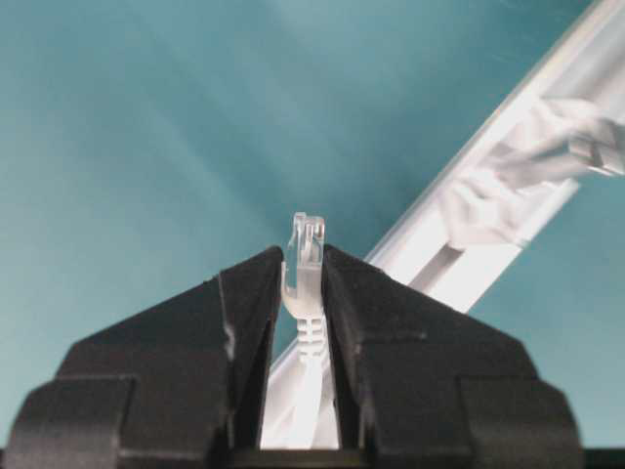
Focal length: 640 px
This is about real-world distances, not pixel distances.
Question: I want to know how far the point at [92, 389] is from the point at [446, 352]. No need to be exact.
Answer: 5 centimeters

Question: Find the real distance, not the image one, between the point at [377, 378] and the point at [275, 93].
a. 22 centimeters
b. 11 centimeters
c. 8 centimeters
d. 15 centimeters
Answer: d. 15 centimeters

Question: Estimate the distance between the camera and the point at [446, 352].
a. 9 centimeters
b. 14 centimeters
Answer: a. 9 centimeters

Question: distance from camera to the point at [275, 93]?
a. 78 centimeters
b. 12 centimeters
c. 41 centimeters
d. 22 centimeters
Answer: d. 22 centimeters

